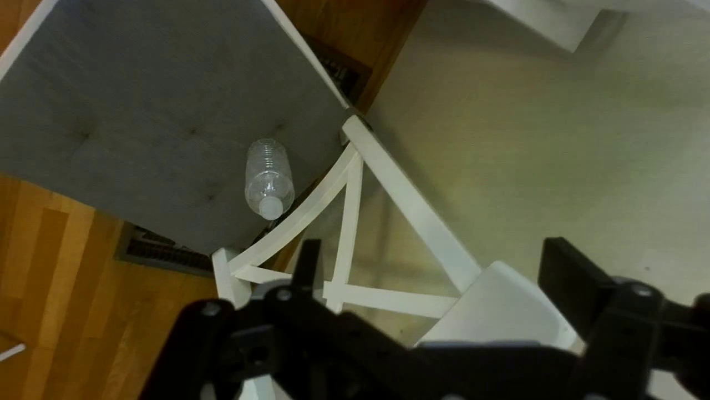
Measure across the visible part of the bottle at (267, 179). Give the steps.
Actual size ~ 5.7 cm
Opposite edges: (246, 179), (291, 179)
Apparent size = 291 - 246 = 45 px
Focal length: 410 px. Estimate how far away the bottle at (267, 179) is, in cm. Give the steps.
Depth = focal length * actual size / apparent size = 410 * 5.7 / 45 = 51.9 cm
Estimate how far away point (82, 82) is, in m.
0.536
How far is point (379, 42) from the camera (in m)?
1.090
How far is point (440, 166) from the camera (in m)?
0.788
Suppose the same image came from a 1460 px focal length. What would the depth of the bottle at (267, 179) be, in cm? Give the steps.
Depth = focal length * actual size / apparent size = 1460 * 5.7 / 45 = 184.9 cm
